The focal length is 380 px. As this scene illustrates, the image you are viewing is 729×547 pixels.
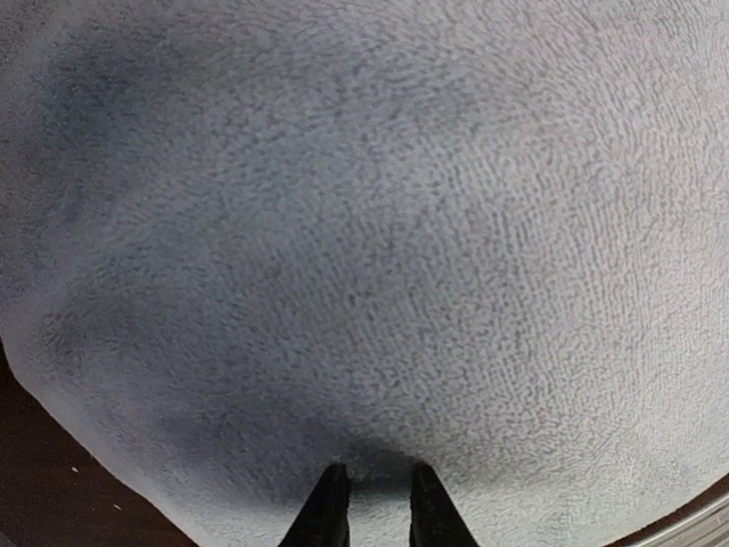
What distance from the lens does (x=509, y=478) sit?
3.61 inches

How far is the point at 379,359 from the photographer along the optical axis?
7.7cm

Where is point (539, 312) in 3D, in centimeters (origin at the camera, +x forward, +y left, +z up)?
(7.3, -3.4, -0.6)

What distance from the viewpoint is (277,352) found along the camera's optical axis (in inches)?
3.02

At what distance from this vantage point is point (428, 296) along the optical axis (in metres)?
0.07

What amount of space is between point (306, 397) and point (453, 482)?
1.85 inches

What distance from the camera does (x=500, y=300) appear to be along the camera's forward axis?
0.07 m

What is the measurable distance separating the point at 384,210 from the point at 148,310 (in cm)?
5.6

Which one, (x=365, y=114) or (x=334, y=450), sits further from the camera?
(x=334, y=450)

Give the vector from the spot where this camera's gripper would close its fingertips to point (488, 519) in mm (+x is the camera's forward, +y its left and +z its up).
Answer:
(6, -34, -19)

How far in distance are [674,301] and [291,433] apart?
0.10m

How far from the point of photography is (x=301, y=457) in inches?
3.49

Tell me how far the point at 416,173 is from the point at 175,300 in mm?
55

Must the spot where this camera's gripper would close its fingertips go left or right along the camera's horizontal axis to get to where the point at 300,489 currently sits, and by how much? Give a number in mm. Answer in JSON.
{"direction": "left", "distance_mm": 22}

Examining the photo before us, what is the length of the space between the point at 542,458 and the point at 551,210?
2.60 inches

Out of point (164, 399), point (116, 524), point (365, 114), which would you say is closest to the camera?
point (365, 114)

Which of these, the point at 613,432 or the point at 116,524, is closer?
the point at 613,432

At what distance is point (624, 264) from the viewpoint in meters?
0.07

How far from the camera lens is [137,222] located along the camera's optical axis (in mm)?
67

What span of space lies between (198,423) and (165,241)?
0.05 meters

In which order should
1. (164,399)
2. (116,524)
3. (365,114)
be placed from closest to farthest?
1. (365,114)
2. (164,399)
3. (116,524)

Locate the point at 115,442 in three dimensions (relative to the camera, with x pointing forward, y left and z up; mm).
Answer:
(90, 77, -47)

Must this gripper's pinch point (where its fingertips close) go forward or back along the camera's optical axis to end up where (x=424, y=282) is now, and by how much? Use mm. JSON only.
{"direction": "back", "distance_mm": 22}

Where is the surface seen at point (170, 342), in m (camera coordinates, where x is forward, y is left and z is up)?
(0.077, 0.046, -0.013)

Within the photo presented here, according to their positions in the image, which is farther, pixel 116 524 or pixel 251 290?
pixel 116 524

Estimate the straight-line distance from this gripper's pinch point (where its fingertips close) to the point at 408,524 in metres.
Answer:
0.02

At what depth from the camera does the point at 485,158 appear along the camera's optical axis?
6.3 centimetres
